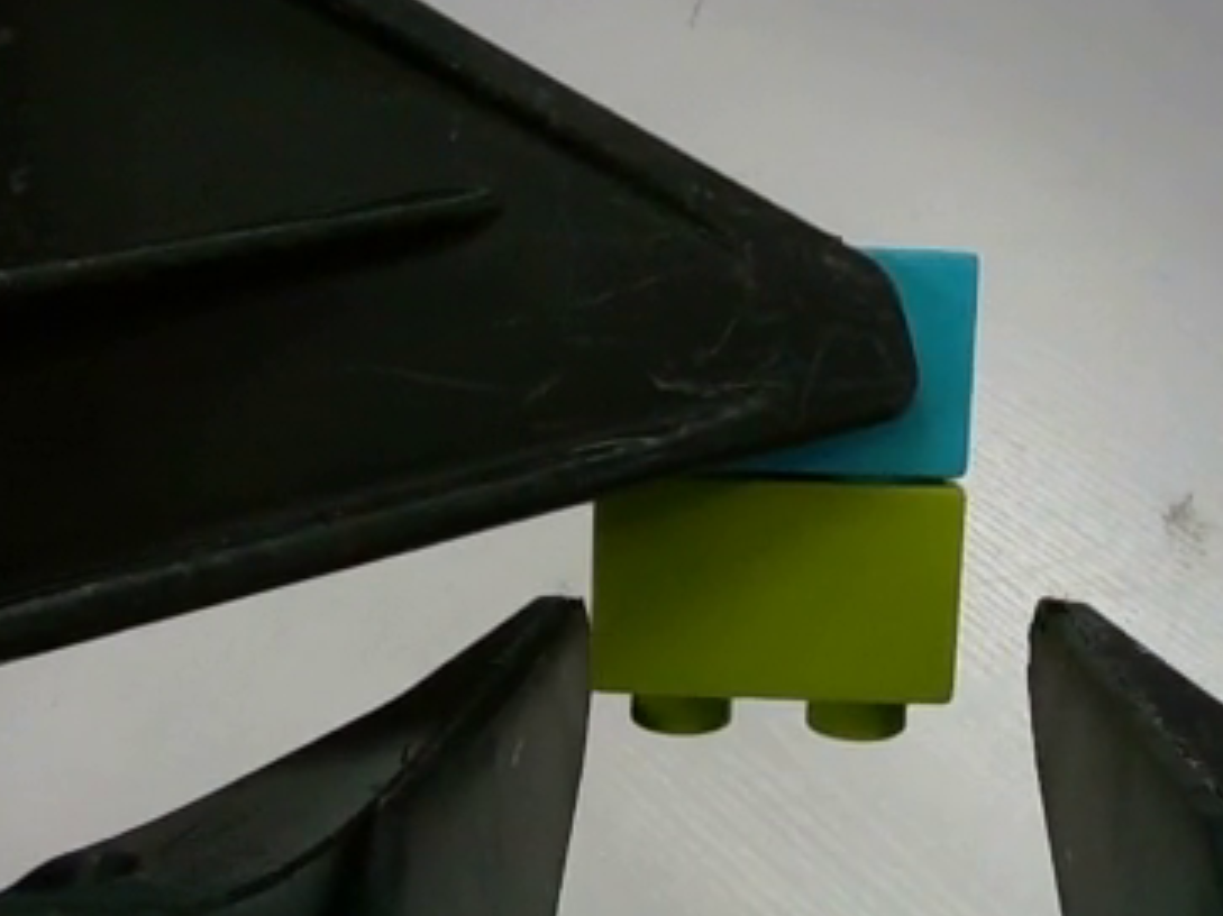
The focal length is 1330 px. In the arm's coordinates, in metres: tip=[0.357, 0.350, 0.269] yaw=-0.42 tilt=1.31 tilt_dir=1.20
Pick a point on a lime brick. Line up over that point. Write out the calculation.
Lime brick: pixel (773, 594)
Where the gripper would land: (804, 628)
Error right in the image ≈ 0.005 m (measured parallel to the ground, though from here the point appears left of the landing spot)
Error up in the image ≈ -0.009 m (measured parallel to the ground, though from here the point appears above the landing spot)
Image right, in the arm's axes = (cos(yaw), sin(yaw)) = (cos(-0.42), sin(-0.42)) = (0.913, -0.408)
Image up, in the arm's axes = (-sin(yaw), cos(yaw)) = (0.408, 0.913)
Move = error right · image right + error up · image up = 0.005 · (0.913, -0.408) + (-0.009) · (0.408, 0.913) = (0.001, -0.010) m
Target = tip + move = (0.357, 0.350) + (0.001, -0.010) = (0.358, 0.340) m
Distance to move = √(0.001² + (-0.010)²) = 0.010 m
Lined up before moving (within 0.02 m)? 0.010 < 0.02, so yes
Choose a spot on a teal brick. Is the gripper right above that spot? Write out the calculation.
Teal brick: pixel (941, 368)
Where the gripper would land: (804, 628)
Error right in the image ≈ 0.021 m
Error up in the image ≈ 0.007 m
Image right, in the arm's axes = (cos(yaw), sin(yaw)) = (cos(-0.42), sin(-0.42)) = (0.913, -0.408)
Image up, in the arm's axes = (-sin(yaw), cos(yaw)) = (0.408, 0.913)
Move = error right · image right + error up · image up = 0.021 · (0.913, -0.408) + 0.007 · (0.408, 0.913) = (0.022, -0.002) m
Target = tip + move = (0.357, 0.350) + (0.022, -0.002) = (0.379, 0.348) m
Distance to move = √(0.022² + (-0.002)²) = 0.022 m
Lined up (within 0.02 m)? 0.022 ≥ 0.02, so no
